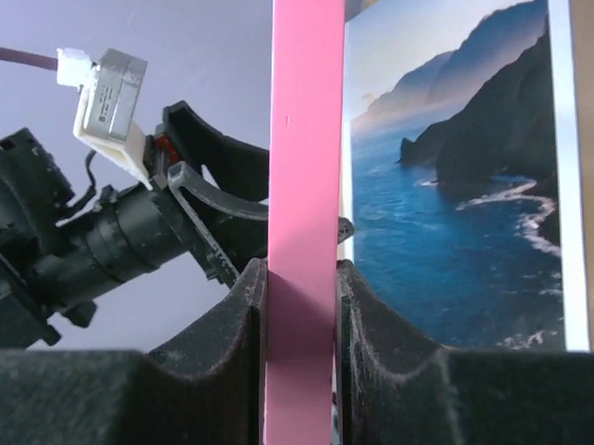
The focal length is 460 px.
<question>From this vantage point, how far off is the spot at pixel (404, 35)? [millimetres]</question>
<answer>Depth: 508 millimetres.</answer>
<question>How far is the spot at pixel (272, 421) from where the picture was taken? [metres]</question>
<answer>It's about 0.130 metres away.</answer>
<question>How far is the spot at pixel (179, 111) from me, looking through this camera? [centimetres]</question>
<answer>About 33.6 centimetres.</answer>
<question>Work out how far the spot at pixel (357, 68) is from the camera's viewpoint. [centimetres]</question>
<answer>Maybe 57.9 centimetres.</answer>
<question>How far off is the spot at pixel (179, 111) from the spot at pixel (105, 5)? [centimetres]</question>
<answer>Around 25.0 centimetres.</answer>
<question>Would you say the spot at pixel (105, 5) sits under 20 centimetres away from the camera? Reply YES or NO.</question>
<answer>NO.</answer>
